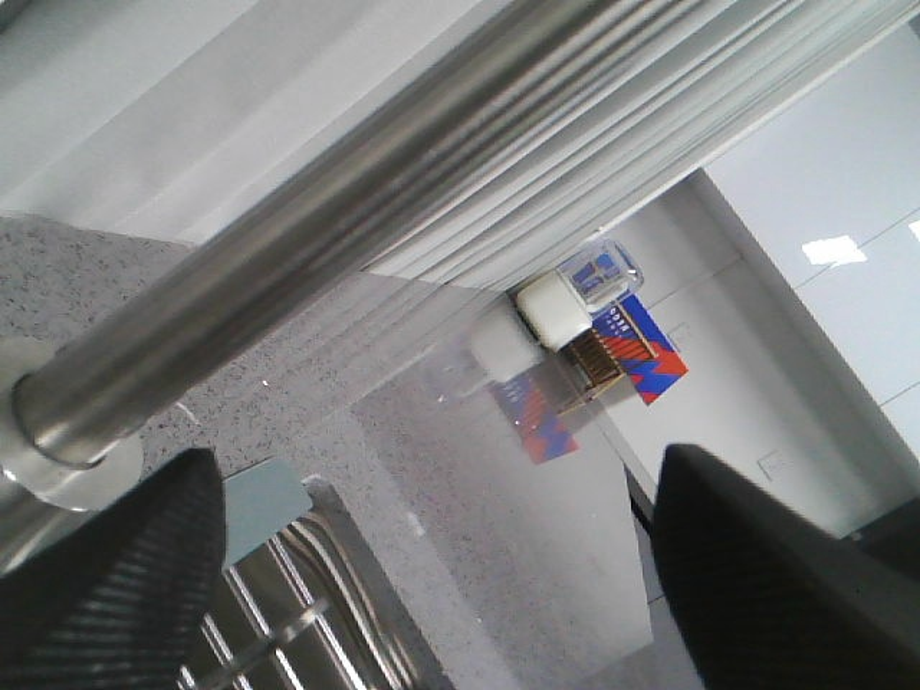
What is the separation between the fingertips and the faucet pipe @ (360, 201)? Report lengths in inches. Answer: 2.1 inches.
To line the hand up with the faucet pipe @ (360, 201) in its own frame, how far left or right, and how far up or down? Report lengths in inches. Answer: Left by 0.6 inches / up by 1.7 inches.
